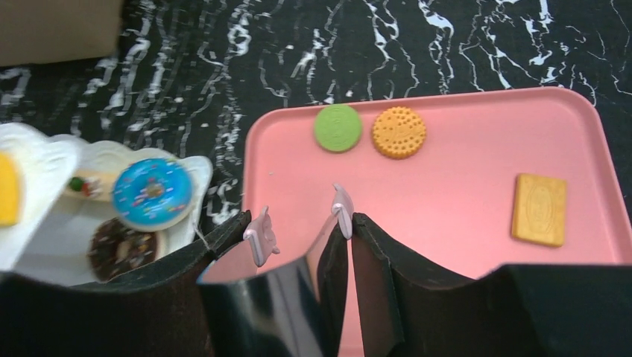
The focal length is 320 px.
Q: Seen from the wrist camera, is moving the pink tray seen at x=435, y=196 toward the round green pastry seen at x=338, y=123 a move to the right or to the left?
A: left
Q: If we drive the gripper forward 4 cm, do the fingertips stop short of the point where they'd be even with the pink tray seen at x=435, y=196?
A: Yes
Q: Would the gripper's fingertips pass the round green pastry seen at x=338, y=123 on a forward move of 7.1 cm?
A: No
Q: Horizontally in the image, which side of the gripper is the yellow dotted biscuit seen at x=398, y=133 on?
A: right
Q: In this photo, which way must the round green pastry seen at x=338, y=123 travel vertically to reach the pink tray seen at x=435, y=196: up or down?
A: down
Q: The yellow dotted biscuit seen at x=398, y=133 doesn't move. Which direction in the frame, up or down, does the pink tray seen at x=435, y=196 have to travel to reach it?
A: up
